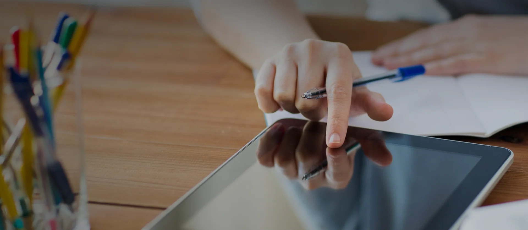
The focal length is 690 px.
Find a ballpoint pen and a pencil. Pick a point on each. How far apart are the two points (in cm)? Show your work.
Ballpoint pen: at (42, 140), depth ≈ 51.8 cm
Pencil: at (74, 54), depth ≈ 53.9 cm
Offset in the image plane ≈ 6.9 cm
Depth offset = 53.9 − 51.8 = 2.1 cm
Total distance = √(offset in the image plane² + depth offset²) = √(6.9² + 2.1²) = 7.2 cm
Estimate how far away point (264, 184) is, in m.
0.64
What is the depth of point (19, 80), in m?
0.49
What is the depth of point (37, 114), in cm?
51.1
